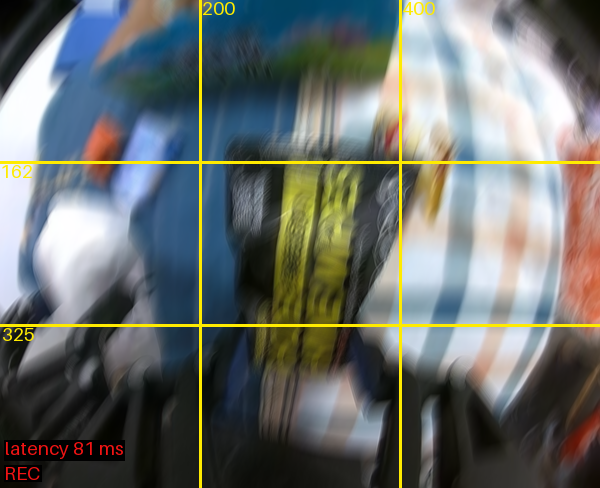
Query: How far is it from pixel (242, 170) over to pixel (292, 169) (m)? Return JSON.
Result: {"result_m": 0.017}
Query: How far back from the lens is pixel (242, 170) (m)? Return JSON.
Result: {"result_m": 0.074}
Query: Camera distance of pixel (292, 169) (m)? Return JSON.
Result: {"result_m": 0.073}
